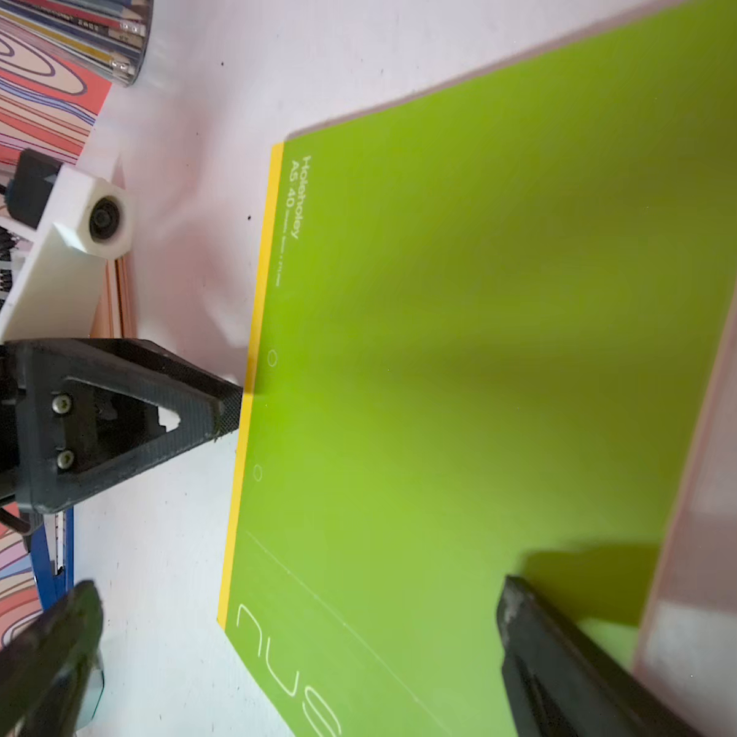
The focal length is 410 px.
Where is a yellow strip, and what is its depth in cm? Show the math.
Location: (276, 155)
Opposite edges: (221, 627), (278, 144)
Span in pixels = √((278 - 221)² + (627 - 144)²) = 486 px
Actual span ≈ 22.6 cm
Distance = focal length · actual span / span in pixels = 410 · 22.6 / 486 = 19.1 cm
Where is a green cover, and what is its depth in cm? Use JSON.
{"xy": [510, 228], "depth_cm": 10.2}
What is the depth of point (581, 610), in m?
0.090
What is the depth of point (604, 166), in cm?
8.7
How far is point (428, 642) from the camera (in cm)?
11.8
